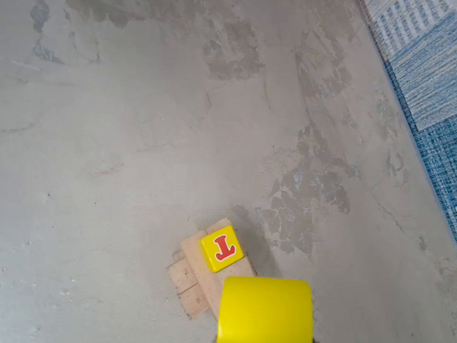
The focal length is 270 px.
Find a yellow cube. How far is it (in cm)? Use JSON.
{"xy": [220, 247], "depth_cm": 22.8}
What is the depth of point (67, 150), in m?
0.262
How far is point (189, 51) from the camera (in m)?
0.327
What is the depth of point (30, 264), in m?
0.239
